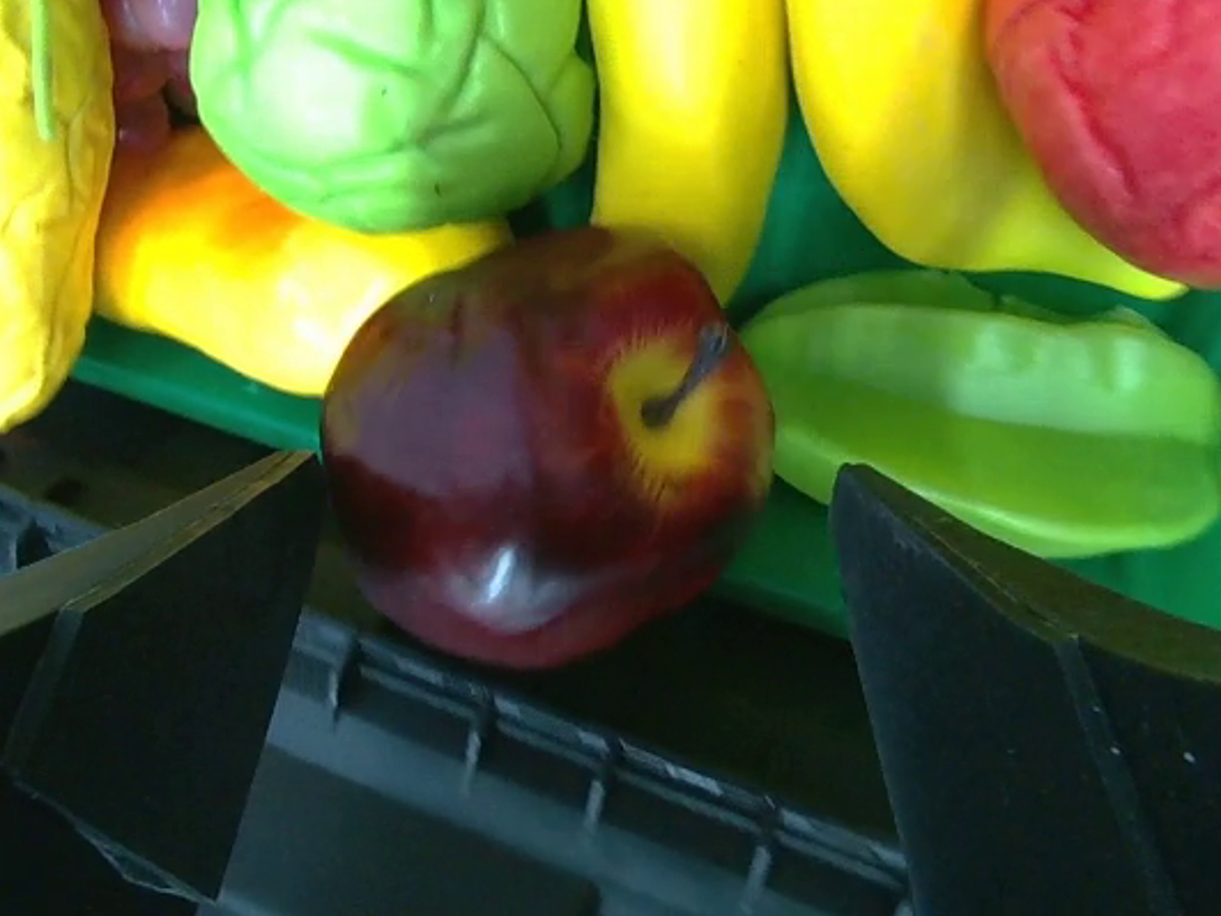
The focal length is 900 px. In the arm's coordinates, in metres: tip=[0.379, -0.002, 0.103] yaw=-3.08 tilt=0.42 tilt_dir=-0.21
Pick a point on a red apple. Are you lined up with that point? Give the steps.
Red apple: pixel (546, 438)
Spot straight below the gripper: (567, 488)
Error right in the picture ~ 0.000 m
Error up in the picture ~ 0.020 m
Picture right, in the arm's axes = (cos(yaw), sin(yaw)) = (cos(-3.08), sin(-3.08)) = (-0.998, -0.062)
Picture up, in the arm's axes = (-sin(yaw), cos(yaw)) = (0.062, -0.998)
Move = error right * picture right + error up * picture up = 0.000 * (-0.998, -0.062) + 0.020 * (0.062, -0.998) = (0.001, -0.020) m
Goal = tip + move = (0.379, -0.002) + (0.001, -0.020) = (0.380, -0.022) m
Distance to move = sqrt(0.001**2 + (-0.020)**2) = 0.02002 m
Lined up (within 0.02 m)? 0.02002 >= 0.02, so no
